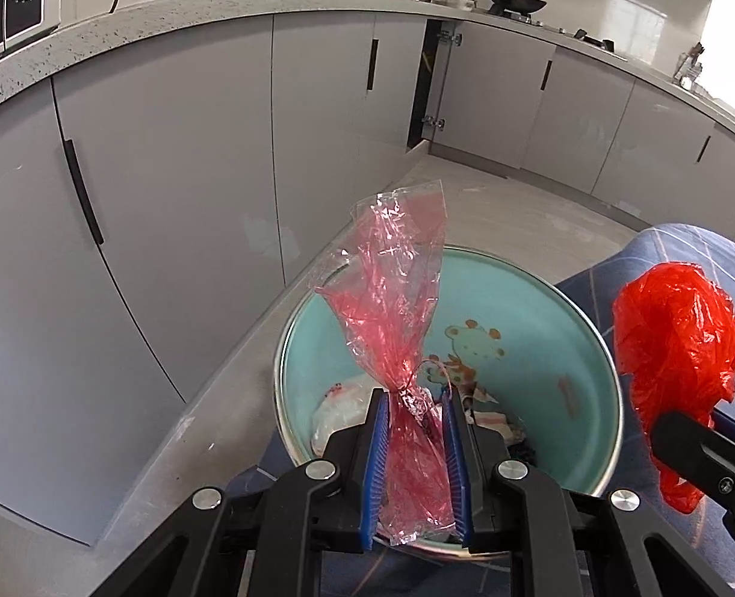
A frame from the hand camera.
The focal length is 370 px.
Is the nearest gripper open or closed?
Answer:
Closed on a plastic bag
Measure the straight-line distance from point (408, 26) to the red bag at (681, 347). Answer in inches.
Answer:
46.8 inches
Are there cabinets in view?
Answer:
Yes, along the counters
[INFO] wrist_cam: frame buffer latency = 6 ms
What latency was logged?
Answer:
The logged frame buffer latency was 6 ms.
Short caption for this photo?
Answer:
Gripper holding a plastic bag in a kitchen
